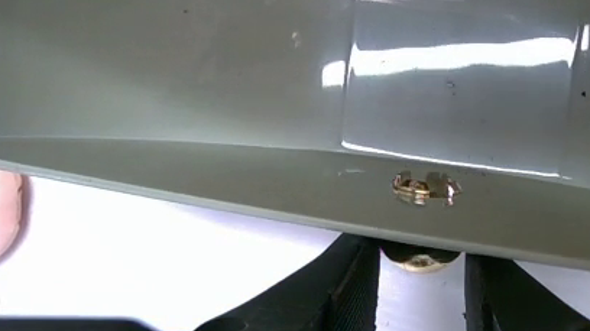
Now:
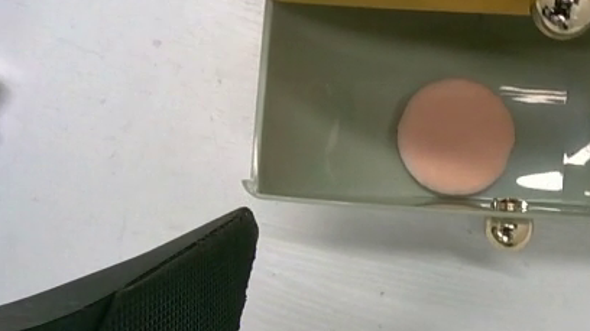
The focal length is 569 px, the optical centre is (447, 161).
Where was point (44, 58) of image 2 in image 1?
out of view
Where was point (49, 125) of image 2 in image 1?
out of view
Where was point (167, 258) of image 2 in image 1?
on the gripper
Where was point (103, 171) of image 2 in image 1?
out of view
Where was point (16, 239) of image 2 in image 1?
out of view
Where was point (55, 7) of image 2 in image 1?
out of view
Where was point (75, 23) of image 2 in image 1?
out of view
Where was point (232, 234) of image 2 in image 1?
on the gripper
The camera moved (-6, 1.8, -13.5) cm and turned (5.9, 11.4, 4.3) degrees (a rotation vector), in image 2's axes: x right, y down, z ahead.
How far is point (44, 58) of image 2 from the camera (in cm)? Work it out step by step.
In image 1: out of view, so can't triangulate
Depth by eye ~ 31.0 cm
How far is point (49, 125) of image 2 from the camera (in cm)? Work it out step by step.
In image 1: out of view, so can't triangulate
Depth by eye ~ 31.0 cm
